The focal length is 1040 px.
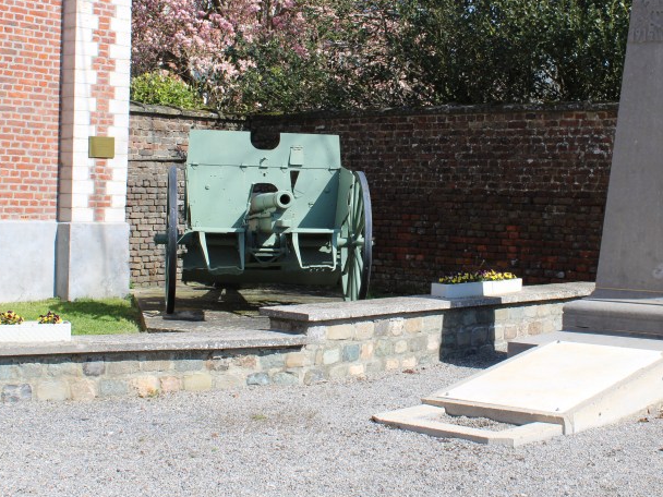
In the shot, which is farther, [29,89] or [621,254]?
[29,89]

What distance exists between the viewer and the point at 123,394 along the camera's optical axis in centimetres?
646

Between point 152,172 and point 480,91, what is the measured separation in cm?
467

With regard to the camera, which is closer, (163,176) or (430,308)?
(430,308)

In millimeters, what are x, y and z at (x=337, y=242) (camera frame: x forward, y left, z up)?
(9565, -57, 56)

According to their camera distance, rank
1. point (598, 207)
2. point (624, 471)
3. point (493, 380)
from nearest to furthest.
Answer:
point (624, 471) < point (493, 380) < point (598, 207)

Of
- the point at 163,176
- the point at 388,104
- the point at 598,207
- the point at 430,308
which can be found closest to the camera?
the point at 430,308

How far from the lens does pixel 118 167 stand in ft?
36.9

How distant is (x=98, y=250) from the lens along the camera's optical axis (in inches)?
438

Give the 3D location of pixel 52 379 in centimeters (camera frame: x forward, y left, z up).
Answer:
(625, 164, -77)

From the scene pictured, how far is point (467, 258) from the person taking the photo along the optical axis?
1184 centimetres

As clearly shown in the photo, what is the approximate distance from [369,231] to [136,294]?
3.73 meters

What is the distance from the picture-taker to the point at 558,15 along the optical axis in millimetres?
12708

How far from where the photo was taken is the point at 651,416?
6063 mm

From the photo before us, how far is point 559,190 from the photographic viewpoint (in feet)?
35.8

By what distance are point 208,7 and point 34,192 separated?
11381 mm

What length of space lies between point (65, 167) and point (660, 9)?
21.2 ft

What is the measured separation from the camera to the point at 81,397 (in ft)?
20.8

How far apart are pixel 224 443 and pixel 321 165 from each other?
5045 millimetres

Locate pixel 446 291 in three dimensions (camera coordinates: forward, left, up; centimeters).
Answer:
(837, -93, -35)

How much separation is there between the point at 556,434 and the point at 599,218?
5534 mm

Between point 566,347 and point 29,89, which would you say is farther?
point 29,89

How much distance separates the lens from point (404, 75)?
15575 mm
